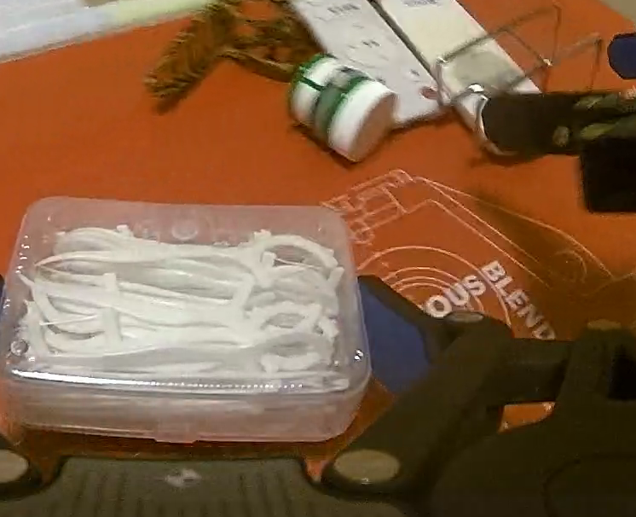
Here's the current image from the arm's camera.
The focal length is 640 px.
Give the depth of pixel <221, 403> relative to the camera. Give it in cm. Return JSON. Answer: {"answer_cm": 13.1}
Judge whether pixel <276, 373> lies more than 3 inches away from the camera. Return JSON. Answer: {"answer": true}
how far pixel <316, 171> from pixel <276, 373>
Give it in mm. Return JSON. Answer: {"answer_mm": 120}
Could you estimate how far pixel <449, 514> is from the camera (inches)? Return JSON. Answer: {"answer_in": 2.4}
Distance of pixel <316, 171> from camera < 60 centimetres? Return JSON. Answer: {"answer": true}
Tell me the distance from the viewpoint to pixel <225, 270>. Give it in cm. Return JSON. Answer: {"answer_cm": 14.8}
